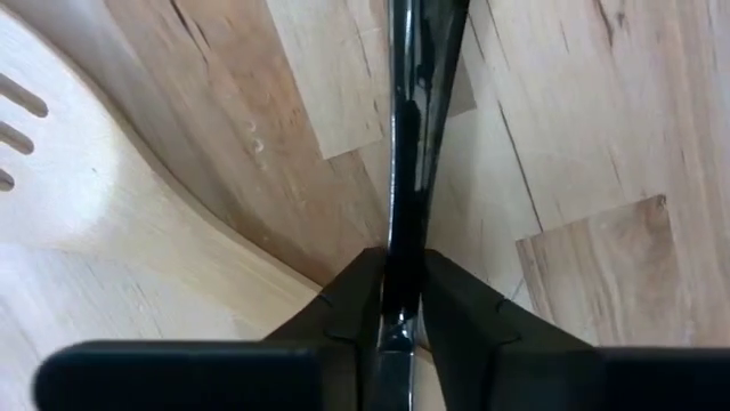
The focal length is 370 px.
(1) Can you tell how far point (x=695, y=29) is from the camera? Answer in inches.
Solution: 3.5
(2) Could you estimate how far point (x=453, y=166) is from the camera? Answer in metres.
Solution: 0.097
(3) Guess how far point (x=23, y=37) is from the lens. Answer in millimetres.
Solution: 92
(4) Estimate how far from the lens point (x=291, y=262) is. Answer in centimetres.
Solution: 10.5
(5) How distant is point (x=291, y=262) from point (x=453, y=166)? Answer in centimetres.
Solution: 5.2
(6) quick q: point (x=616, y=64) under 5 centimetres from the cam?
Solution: No.
